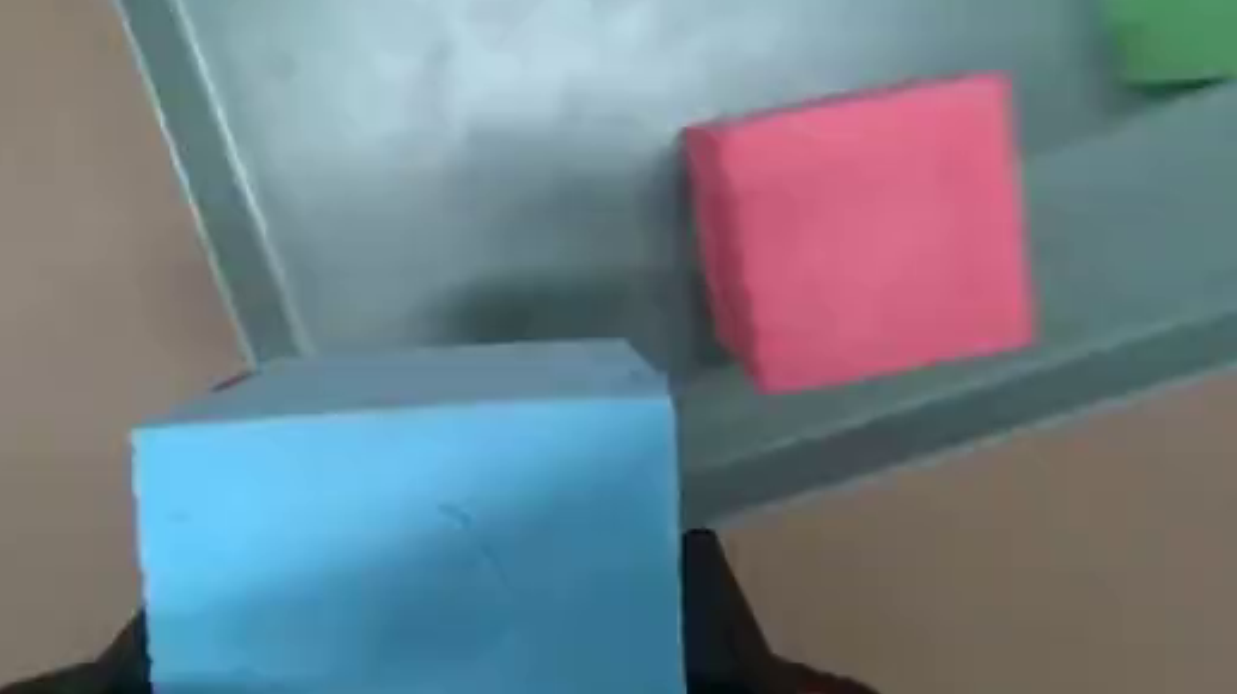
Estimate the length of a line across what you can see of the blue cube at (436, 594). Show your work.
Actual size ≈ 6.0 cm
Edge pixels: (148, 608), (681, 584)
Apparent size = √((681 - 148)² + (608 - 584)²) = 534 px
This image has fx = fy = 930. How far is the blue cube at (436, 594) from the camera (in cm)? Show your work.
Distance from the camera = focal length · actual size / apparent size = 930 · 6.0 / 534 = 10.4 cm
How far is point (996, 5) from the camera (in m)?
0.248
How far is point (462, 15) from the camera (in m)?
0.252
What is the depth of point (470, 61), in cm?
25.3
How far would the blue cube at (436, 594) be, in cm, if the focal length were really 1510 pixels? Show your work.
Distance from the camera = focal length · actual size / apparent size = 1510 · 6.0 / 534 = 17.0 cm
